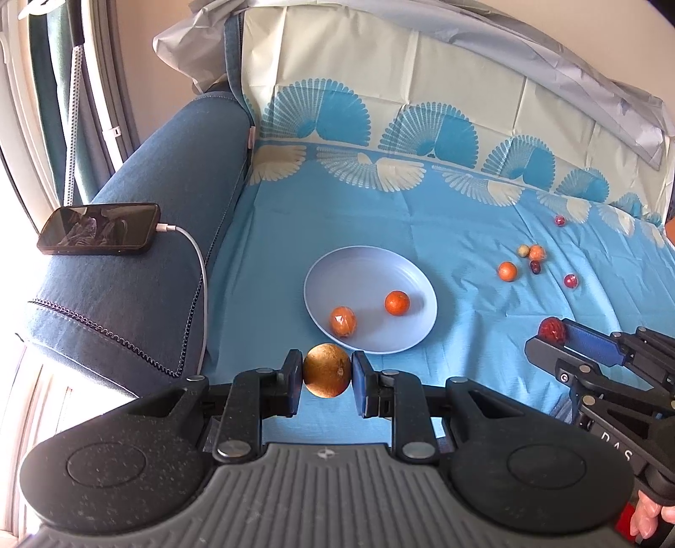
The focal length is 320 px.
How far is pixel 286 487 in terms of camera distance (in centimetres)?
4.9

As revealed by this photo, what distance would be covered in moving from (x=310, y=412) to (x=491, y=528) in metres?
0.341

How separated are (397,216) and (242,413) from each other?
583 mm

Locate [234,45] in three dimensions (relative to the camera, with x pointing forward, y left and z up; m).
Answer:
(0.546, 0.216, 0.543)

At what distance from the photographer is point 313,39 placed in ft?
1.792

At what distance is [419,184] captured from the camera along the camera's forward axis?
2.268 ft

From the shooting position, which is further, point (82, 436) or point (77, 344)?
point (77, 344)

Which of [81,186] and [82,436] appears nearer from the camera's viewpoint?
[82,436]

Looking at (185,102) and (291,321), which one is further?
(185,102)

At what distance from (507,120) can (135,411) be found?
0.912m

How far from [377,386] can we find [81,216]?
1.259 ft

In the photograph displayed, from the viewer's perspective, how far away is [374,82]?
614 millimetres

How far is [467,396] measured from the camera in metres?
0.084

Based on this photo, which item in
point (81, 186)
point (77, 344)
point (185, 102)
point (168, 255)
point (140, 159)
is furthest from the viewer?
point (185, 102)

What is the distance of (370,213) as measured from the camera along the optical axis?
0.606 metres

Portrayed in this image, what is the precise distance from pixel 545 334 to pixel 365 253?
0.363 m

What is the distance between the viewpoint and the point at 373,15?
0.507 m

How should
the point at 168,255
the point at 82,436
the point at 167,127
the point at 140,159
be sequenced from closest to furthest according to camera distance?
the point at 82,436
the point at 168,255
the point at 140,159
the point at 167,127

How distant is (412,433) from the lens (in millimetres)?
66

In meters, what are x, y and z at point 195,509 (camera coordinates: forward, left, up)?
(0.040, 0.023, -0.039)

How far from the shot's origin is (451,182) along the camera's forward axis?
712 millimetres

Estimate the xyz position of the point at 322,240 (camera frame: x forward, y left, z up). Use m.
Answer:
(0.541, 0.010, 0.071)

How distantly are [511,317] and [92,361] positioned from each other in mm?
575
